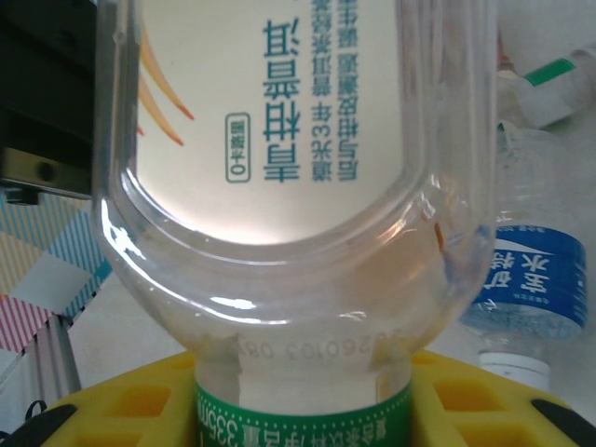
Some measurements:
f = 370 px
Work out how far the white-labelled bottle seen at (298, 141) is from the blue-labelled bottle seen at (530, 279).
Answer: Approximately 173 mm
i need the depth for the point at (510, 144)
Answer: Approximately 244 mm
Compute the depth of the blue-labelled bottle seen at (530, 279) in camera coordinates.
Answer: Approximately 180 mm
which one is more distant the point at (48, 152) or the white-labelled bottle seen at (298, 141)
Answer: The point at (48, 152)
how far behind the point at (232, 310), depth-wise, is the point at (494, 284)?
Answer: Approximately 124 mm
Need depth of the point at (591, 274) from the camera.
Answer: Approximately 218 mm
